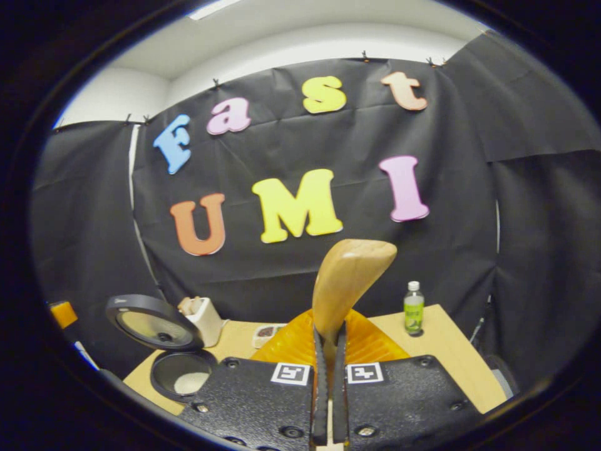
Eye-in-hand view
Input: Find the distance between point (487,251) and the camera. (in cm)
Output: 63.4
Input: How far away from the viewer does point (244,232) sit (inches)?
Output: 34.1
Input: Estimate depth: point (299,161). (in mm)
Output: 822
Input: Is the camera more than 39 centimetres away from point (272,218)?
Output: yes
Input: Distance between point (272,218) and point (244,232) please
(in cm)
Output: 14.2
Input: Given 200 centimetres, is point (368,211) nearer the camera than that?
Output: yes
